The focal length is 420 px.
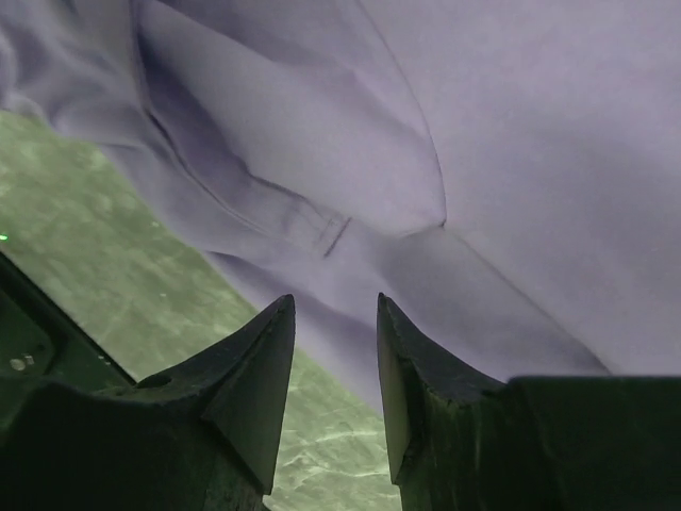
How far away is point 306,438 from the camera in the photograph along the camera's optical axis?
0.812ft

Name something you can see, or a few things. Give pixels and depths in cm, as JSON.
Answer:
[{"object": "lavender shirt", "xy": [511, 139], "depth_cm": 15.5}]

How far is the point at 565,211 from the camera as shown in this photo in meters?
0.157

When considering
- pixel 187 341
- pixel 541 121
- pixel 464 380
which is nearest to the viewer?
pixel 464 380

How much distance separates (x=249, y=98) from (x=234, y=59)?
15mm

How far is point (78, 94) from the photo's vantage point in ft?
0.653

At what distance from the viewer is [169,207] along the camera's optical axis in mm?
195

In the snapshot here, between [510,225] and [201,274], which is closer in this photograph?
[510,225]

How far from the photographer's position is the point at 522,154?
155 mm

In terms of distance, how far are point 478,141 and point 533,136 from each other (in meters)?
0.019

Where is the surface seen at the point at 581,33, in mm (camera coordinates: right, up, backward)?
(77, 73, -137)

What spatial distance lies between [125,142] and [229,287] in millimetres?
88

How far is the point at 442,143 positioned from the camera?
0.538 ft

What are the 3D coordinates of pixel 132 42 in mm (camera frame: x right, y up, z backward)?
(-84, 82, -161)

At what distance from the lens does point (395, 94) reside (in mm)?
163

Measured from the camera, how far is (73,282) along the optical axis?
10.76 inches

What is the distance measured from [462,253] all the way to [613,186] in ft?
0.196

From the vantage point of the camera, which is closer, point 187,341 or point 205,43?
point 205,43
